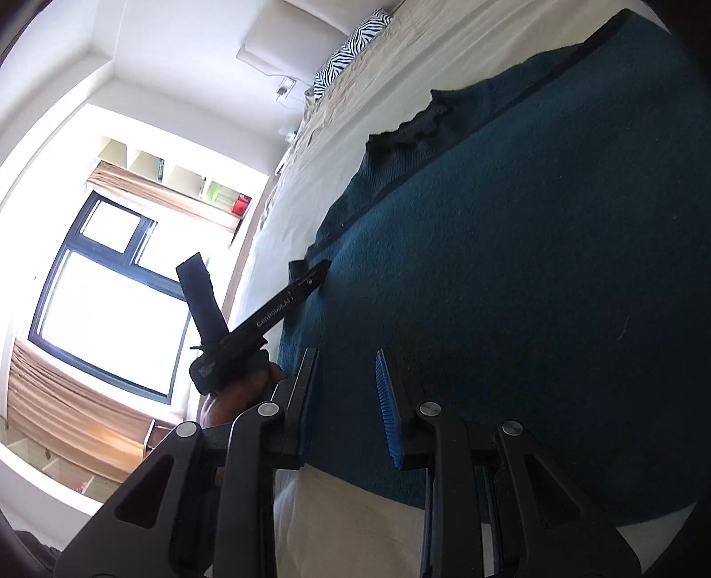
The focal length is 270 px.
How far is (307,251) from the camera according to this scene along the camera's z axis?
360 mm

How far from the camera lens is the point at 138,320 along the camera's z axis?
209.1cm

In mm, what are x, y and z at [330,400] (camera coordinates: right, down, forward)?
(-15, 85, 195)

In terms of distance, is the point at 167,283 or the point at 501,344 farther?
the point at 167,283

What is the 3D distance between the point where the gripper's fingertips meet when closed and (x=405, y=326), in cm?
4.7

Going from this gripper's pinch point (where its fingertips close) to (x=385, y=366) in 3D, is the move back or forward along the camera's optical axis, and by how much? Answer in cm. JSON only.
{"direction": "back", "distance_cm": 2.4}

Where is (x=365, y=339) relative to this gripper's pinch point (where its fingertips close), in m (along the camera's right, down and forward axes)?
(0.009, 0.000, 0.060)

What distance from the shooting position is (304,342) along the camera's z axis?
264 millimetres

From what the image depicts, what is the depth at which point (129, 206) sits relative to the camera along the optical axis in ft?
6.862

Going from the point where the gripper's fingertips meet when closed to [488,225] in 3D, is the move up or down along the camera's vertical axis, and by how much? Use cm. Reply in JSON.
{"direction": "up", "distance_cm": 6.9}

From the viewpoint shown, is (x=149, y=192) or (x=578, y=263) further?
(x=149, y=192)

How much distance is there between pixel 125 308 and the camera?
2.026 metres

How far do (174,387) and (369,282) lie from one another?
267.8cm

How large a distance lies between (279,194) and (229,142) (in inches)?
65.71

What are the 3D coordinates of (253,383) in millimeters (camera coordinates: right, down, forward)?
(-82, 81, 216)

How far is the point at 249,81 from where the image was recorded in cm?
158.4

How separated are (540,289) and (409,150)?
16.8 cm

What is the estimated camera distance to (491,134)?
144 millimetres

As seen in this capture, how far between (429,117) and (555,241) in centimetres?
16.4

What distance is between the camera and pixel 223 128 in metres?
1.912

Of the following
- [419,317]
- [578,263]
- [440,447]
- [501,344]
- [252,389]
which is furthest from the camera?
[252,389]

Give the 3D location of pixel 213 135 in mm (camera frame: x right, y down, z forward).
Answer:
(-1146, -1270, 1850)

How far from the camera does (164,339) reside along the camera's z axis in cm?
220.6

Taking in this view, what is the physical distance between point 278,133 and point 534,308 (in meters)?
2.468

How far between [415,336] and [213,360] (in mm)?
162

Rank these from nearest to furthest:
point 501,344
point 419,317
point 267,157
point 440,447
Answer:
point 440,447 → point 501,344 → point 419,317 → point 267,157

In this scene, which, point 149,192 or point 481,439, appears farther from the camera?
point 149,192
